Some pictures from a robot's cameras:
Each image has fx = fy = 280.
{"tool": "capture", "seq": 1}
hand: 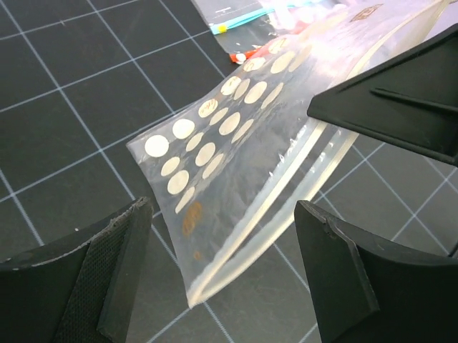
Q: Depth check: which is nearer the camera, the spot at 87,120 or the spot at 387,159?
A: spot at 87,120
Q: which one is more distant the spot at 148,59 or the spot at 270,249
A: spot at 148,59
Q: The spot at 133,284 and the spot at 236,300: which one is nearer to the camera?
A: spot at 133,284
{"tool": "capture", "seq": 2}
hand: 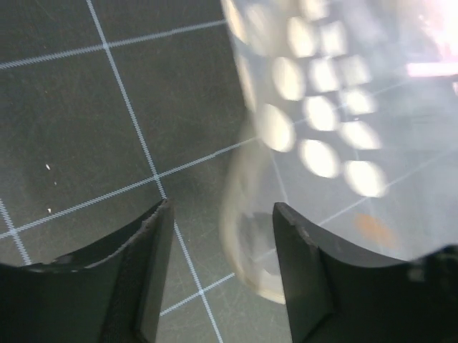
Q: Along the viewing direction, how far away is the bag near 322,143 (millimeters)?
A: 293
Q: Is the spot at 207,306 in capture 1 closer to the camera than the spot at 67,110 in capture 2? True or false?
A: False
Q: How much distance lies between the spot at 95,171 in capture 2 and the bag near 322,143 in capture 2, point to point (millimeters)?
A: 216
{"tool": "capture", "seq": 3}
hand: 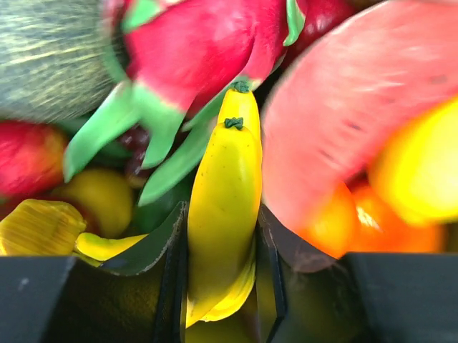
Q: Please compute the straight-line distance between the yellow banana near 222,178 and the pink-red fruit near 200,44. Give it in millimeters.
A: 69
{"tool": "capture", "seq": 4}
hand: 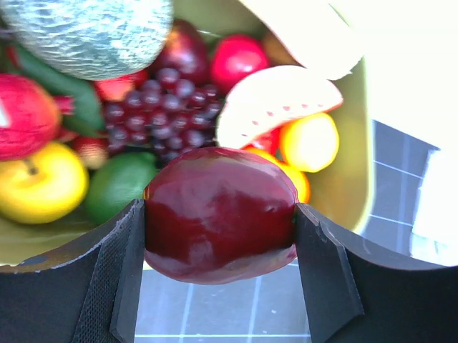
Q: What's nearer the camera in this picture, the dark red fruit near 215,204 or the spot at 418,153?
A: dark red fruit near 215,204
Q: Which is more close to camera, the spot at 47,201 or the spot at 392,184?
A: spot at 47,201
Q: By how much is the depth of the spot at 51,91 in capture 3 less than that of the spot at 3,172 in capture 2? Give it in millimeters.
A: 31
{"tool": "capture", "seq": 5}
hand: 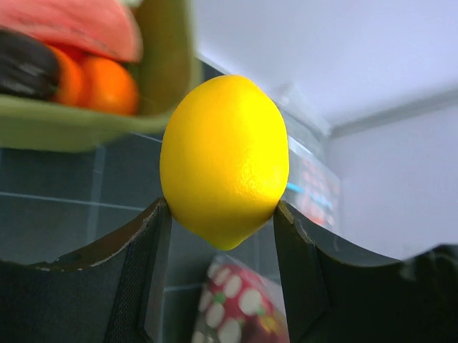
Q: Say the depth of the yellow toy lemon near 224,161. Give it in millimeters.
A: 121
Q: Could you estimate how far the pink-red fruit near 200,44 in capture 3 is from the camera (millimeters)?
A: 131
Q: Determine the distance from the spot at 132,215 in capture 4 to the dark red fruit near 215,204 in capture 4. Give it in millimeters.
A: 35
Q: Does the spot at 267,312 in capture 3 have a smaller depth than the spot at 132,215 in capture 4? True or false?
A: True
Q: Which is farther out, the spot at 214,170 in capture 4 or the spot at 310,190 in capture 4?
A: spot at 310,190 in capture 4
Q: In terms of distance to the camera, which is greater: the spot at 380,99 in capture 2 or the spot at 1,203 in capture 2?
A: spot at 380,99 in capture 2
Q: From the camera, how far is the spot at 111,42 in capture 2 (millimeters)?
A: 214
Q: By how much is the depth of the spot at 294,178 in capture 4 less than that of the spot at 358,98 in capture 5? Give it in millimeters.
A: 415
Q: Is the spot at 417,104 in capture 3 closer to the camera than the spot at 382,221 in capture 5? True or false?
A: True
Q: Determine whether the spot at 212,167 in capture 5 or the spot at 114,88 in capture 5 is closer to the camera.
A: spot at 212,167 in capture 5
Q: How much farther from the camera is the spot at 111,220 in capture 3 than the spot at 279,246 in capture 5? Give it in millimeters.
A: 75
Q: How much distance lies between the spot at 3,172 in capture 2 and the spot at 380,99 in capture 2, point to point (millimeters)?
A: 368
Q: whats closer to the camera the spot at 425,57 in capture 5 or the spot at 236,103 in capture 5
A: spot at 236,103 in capture 5
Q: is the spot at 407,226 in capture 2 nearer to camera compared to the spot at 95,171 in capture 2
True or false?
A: False
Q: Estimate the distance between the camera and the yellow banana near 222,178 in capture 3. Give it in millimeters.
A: 103
